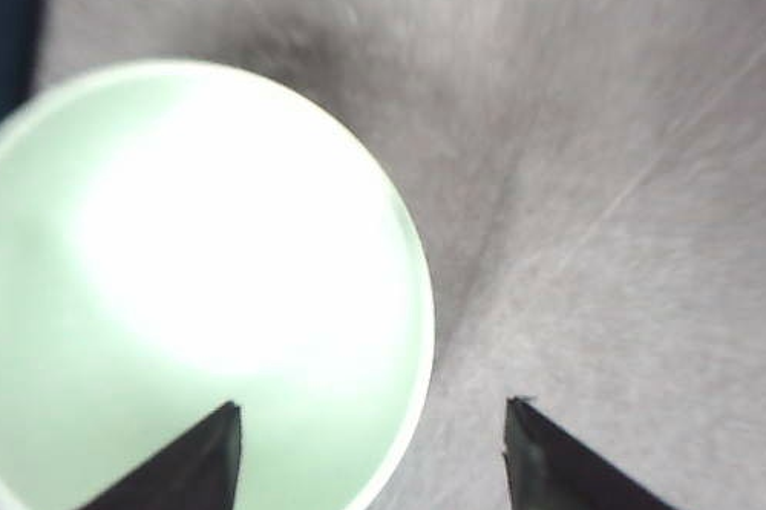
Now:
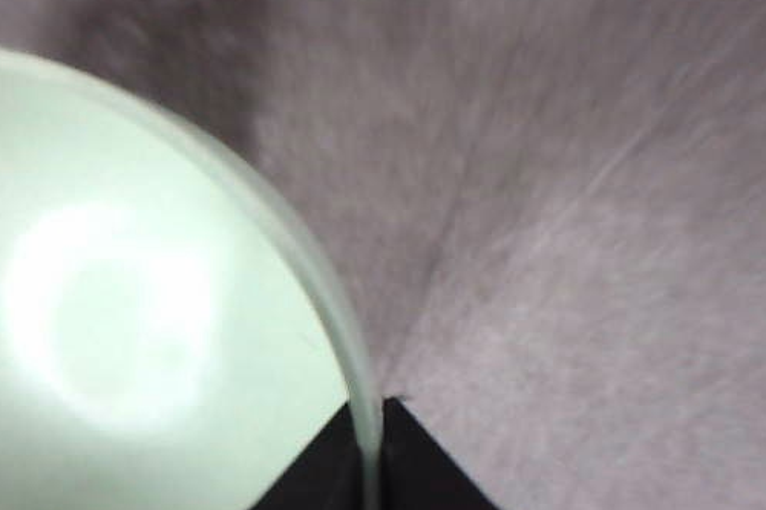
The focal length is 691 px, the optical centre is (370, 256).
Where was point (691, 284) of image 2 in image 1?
[698, 298]
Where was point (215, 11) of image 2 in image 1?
[302, 76]
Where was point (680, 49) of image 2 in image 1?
[673, 103]
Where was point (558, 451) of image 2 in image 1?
hidden
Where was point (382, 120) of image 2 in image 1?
[432, 159]
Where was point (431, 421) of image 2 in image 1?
[472, 425]
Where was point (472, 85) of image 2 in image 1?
[505, 131]
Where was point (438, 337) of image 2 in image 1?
[479, 345]
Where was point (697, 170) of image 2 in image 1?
[695, 200]
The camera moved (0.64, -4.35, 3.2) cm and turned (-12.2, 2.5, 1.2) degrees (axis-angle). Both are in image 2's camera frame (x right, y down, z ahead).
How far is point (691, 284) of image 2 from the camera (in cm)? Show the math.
Same point in image 1: (698, 298)
Lens distortion: small
With the camera's turn undone = (698, 298) rotated by (12.2, -2.5, -1.2) degrees = (664, 144)
Disparity in y = 144 - 284 = -140 px
Pixels from centre = 144 - 256 = -112 px
Depth = (focal length · move down - pixels from centre · move ahead) / disparity = (691 · (-4.35) - (-112) · 3.2) / (-140) = (-3005.85 - (-358.4)) / (-140) = -2647.45 / (-140) = 18.9 cm
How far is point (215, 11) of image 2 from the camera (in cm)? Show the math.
Same point in image 1: (302, 76)
Lens distortion: small
With the camera's turn undone = (302, 76) rotated by (12.2, -2.5, -1.2) degrees = (259, -93)
Disparity in y = -93 - 11 = -104 px
Pixels from centre = -93 - 256 = -349 px
Depth = (focal length · move down - pixels from centre · move ahead) / disparity = (691 · (-4.35) - (-349) · 3.2) / (-104) = (-3005.85 - (-1116.8)) / (-104) = -1889.05 / (-104) = 18.2 cm
